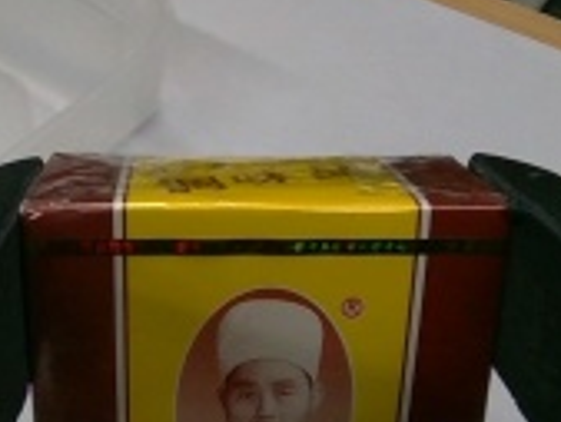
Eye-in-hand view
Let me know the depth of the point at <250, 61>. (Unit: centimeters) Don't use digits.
Thirty-six centimetres
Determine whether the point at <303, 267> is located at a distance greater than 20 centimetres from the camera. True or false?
False
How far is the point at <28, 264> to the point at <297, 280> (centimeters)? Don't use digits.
Three centimetres
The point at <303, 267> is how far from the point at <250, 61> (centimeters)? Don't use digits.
Twenty-nine centimetres
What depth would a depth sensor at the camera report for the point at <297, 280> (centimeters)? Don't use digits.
Eight centimetres
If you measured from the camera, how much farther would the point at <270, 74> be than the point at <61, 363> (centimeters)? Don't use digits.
Twenty-seven centimetres
